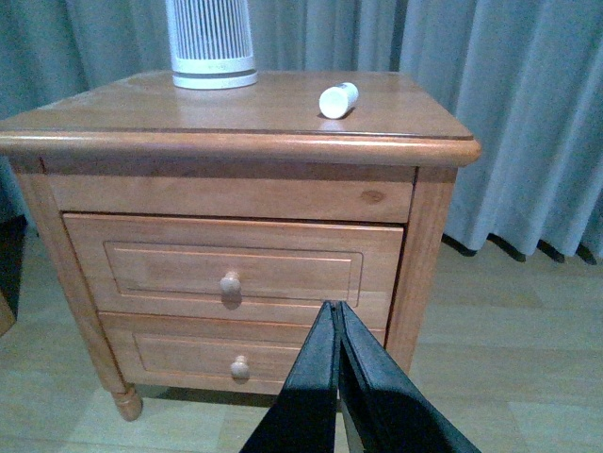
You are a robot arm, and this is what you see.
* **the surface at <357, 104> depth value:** 44.2 centimetres.
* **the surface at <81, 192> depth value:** 40.0 centimetres.
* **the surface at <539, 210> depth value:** 93.7 centimetres.
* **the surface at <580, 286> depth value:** 92.4 centimetres.
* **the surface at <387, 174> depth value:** 36.1 centimetres.
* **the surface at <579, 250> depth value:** 105.4 centimetres.
